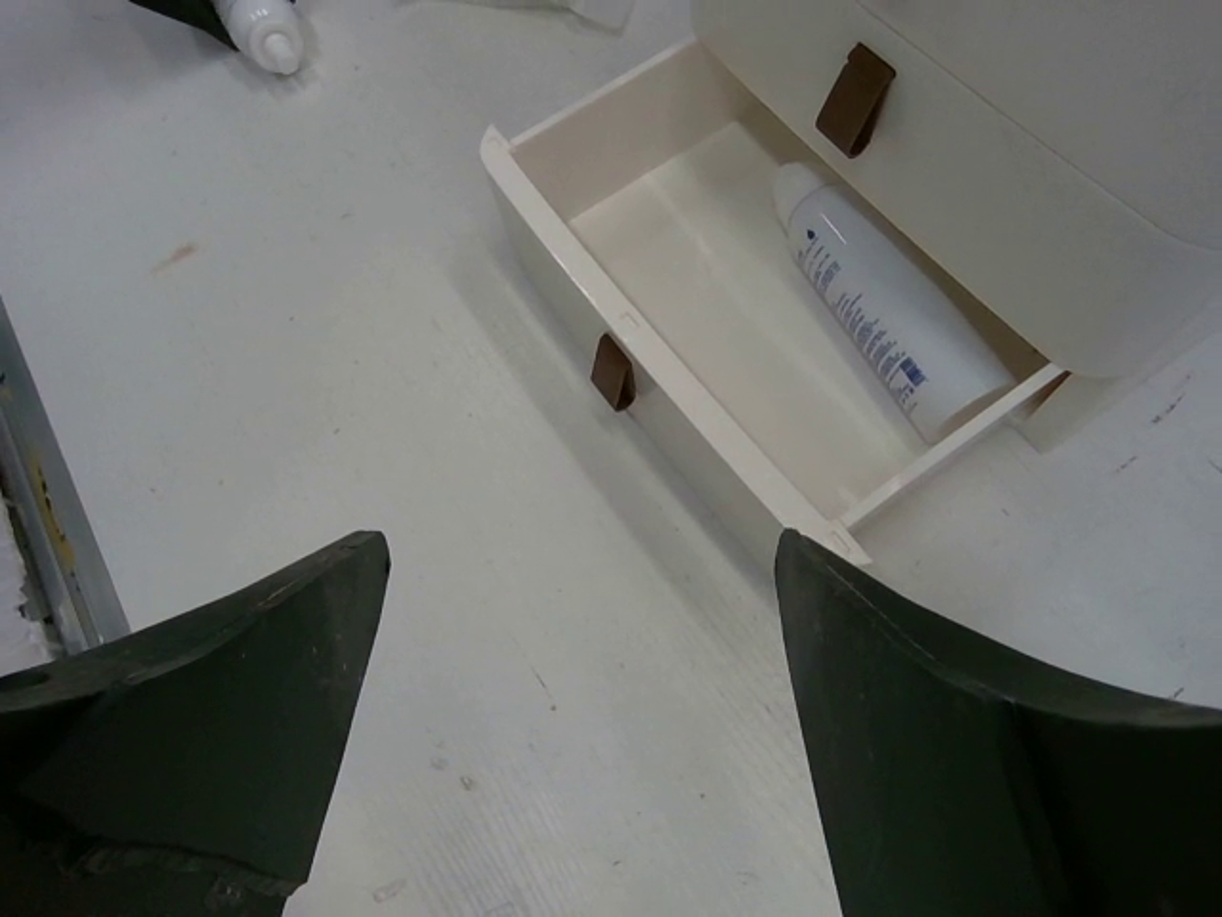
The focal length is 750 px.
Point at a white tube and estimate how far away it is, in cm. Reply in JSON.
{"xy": [909, 333], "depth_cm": 33.8}
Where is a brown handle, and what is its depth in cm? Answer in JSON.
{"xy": [846, 119], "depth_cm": 28.7}
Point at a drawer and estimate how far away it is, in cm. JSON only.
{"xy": [634, 199], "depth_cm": 43.0}
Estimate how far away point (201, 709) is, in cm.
8.4
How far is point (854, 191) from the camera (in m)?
0.36
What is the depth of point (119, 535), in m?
0.38
